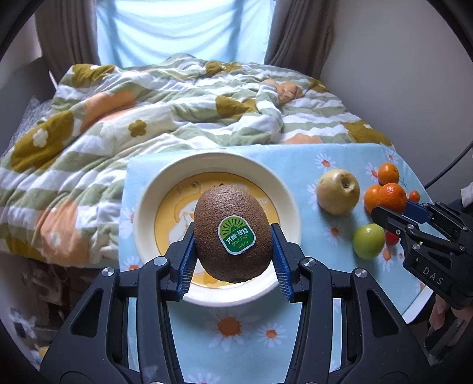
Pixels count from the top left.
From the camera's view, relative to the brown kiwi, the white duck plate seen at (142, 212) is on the left.
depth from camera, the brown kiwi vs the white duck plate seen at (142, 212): closer
